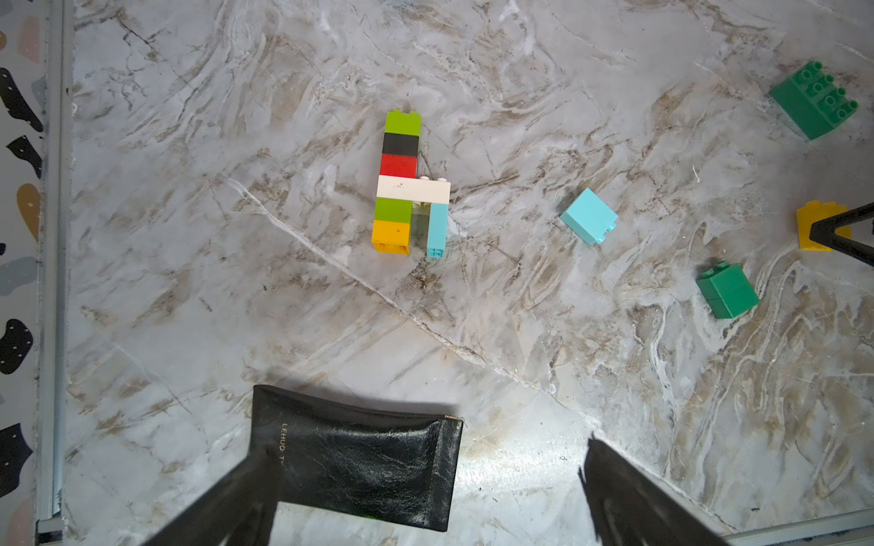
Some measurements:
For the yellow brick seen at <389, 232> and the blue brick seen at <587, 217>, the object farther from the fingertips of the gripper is the blue brick.
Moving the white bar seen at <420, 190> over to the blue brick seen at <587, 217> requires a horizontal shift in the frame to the right.
